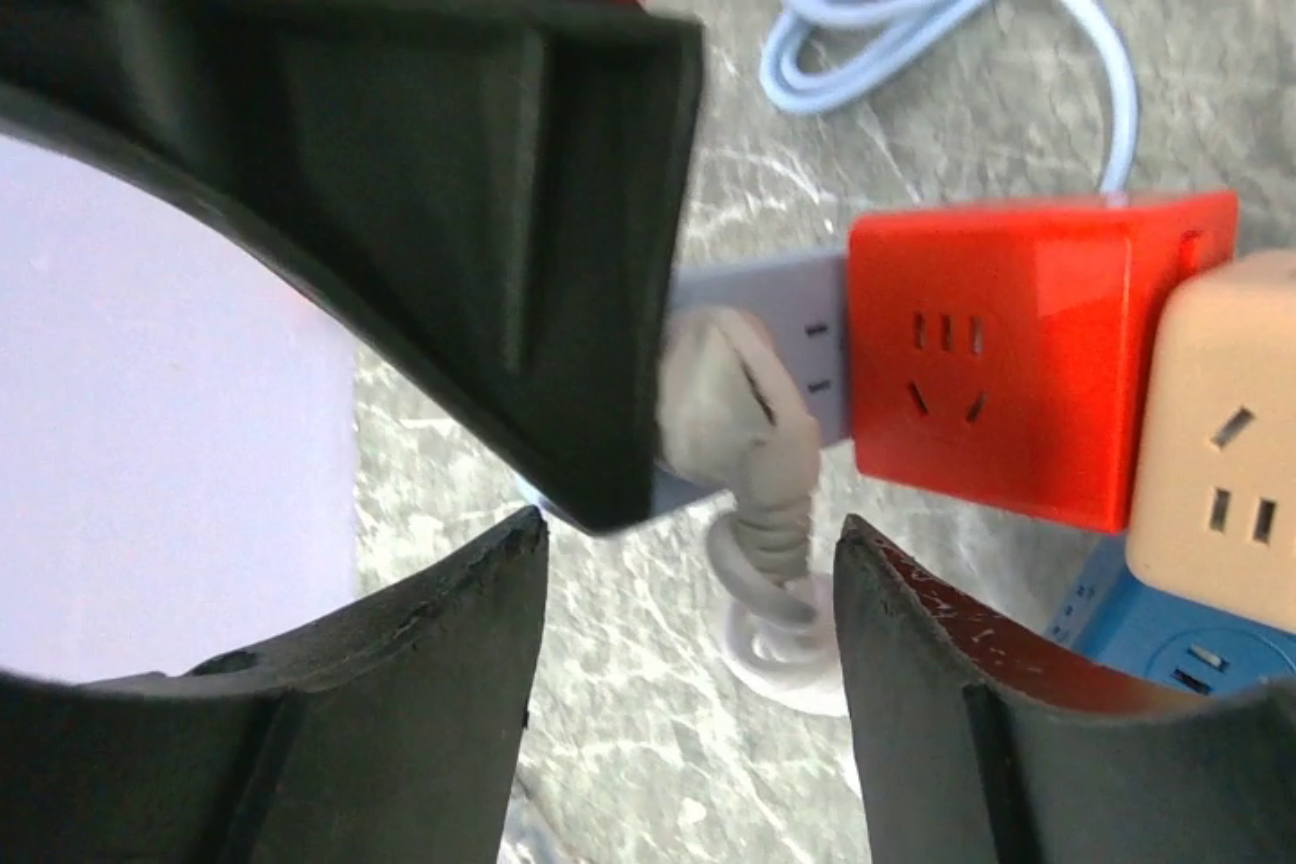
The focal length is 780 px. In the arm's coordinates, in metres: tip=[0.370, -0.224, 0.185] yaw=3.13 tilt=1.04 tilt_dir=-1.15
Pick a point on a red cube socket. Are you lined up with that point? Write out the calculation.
Red cube socket: at (1008, 292)
Where the gripper would land, going straight down: (691, 527)
Offset right in the image ≈ 0.051 m
Offset up in the image ≈ 0.044 m
Image right, in the arm's axes = (cos(yaw), sin(yaw)) = (cos(3.13), sin(3.13)) = (-1.000, 0.012)
Image up, in the arm's axes = (-sin(yaw), cos(yaw)) = (-0.012, -1.000)
Move = offset right × image right + offset up × image up = 0.051 × (-1.000, 0.012) + 0.044 × (-0.012, -1.000) = (-0.052, -0.043) m
New position = tip + move = (0.370, -0.224) + (-0.052, -0.043) = (0.318, -0.267) m
Length of the move = √((-0.052)² + (-0.043)²) = 0.067 m
Lined up (within 0.02 m)? 0.067 ≥ 0.02, so no
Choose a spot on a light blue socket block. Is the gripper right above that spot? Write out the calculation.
Light blue socket block: at (1152, 634)
Where the gripper would land, going straight down: (691, 527)
Offset right in the image ≈ 0.070 m
Offset up in the image ≈ -0.023 m
Image right, in the arm's axes = (cos(yaw), sin(yaw)) = (cos(3.13), sin(3.13)) = (-1.000, 0.012)
Image up, in the arm's axes = (-sin(yaw), cos(yaw)) = (-0.012, -1.000)
Move = offset right × image right + offset up × image up = 0.070 × (-1.000, 0.012) + (-0.023) × (-0.012, -1.000) = (-0.070, 0.024) m
New position = tip + move = (0.370, -0.224) + (-0.070, 0.024) = (0.300, -0.200) m
Length of the move = √((-0.070)² + 0.024²) = 0.074 m
Lined up (within 0.02 m)? 0.074 ≥ 0.02, so no
